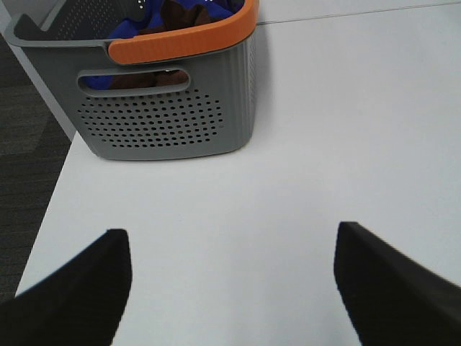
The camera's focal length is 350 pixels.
- Along the approach axis only, how far from the fingertips to the grey perforated basket located at (x=165, y=122)?
- 30.8 centimetres.
- Is the grey perforated basket located at (x=165, y=122) on the left or right of the gripper as seen in the photo?
- Left.
